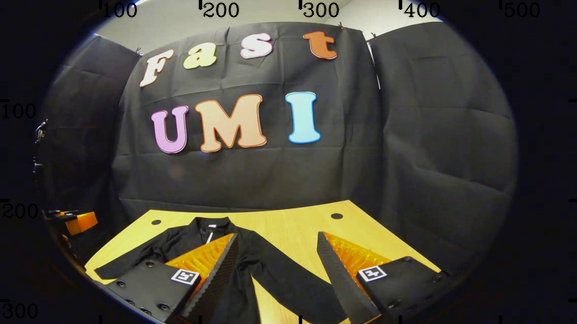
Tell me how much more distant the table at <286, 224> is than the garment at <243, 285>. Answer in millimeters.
321
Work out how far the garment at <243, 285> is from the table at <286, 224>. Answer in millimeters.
339
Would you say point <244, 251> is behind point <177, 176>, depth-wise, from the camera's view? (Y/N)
N
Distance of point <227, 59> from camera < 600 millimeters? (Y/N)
N
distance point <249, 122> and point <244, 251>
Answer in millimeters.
650
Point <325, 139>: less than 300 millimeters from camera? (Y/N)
N
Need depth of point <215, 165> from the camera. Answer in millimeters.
812
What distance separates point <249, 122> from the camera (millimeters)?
797
